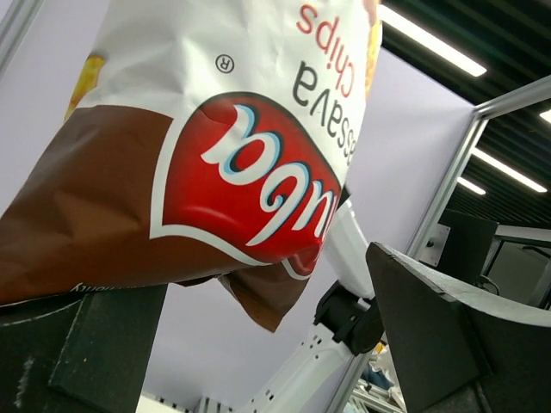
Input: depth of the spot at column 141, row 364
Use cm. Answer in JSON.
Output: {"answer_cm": 11.7}
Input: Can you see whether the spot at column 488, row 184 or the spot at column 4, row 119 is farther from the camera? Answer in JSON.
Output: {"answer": "spot at column 488, row 184"}
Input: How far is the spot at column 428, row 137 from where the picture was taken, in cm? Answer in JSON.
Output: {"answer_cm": 83.0}
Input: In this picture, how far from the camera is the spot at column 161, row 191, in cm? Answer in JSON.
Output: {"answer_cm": 9.4}
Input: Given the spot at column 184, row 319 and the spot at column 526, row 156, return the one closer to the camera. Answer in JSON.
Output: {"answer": "spot at column 184, row 319"}
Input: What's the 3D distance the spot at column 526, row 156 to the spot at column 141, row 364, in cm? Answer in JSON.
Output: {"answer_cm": 409.2}
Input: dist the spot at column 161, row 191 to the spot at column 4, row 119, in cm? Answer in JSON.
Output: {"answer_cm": 86.6}
